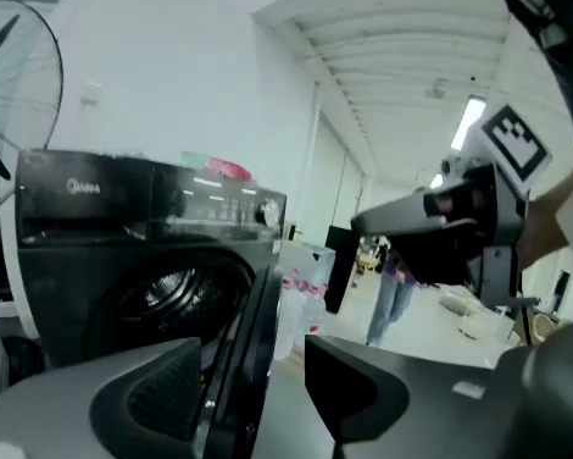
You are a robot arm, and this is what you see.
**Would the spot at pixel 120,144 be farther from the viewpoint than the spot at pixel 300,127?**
nope

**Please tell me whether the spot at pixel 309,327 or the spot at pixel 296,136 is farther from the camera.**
the spot at pixel 296,136

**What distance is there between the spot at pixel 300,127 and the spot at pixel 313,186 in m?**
0.98 m

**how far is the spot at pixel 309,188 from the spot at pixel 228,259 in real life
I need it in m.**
2.36 m

